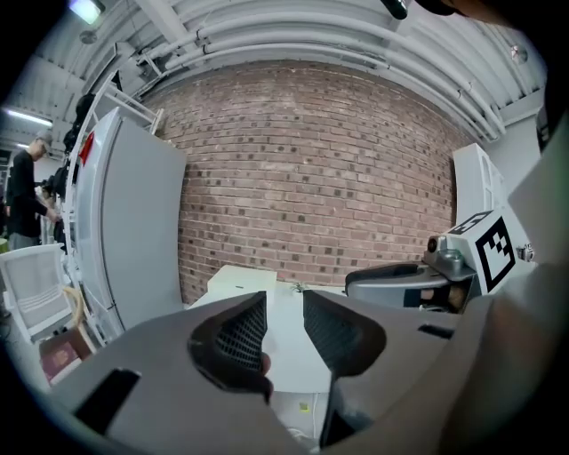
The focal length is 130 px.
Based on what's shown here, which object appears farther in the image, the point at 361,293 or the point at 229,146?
the point at 229,146

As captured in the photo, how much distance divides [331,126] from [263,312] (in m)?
1.020

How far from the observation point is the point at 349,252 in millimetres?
788

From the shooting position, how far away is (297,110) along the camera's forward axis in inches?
29.02

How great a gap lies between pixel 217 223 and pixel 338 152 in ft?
2.954

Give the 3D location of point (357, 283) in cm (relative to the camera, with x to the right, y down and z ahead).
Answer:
(8.1, 6.4, 13.3)

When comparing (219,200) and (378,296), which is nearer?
(378,296)

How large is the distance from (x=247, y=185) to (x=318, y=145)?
512mm

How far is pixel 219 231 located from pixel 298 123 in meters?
0.877

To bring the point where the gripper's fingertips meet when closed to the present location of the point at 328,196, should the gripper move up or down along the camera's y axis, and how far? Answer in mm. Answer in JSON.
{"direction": "up", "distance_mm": 234}

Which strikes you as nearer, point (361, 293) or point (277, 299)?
point (361, 293)

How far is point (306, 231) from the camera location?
793 mm

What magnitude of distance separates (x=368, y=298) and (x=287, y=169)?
30.86 inches

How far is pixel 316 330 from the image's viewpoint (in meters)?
0.082

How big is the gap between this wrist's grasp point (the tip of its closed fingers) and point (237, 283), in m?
0.593

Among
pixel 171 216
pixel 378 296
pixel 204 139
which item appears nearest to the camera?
pixel 378 296

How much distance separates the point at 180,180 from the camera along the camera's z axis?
73.0 cm

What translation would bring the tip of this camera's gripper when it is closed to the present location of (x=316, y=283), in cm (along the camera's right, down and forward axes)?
(18.9, 30.7, 70.2)

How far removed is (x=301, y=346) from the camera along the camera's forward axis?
35.0 cm

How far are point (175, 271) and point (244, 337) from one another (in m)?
1.055

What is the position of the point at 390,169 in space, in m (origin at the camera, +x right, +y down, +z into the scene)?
(0.715, -0.393, 0.731)

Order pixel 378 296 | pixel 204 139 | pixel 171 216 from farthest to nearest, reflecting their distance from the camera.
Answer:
pixel 204 139 → pixel 171 216 → pixel 378 296

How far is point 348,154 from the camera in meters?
0.744

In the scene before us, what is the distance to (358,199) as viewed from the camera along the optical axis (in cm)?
76.2

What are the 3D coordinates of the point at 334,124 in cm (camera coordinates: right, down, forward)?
(32.6, -67.8, 73.2)

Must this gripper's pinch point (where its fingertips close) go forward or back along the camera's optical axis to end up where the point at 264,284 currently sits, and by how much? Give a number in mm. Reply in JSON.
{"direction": "forward", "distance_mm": 523}

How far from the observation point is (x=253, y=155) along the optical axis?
778mm
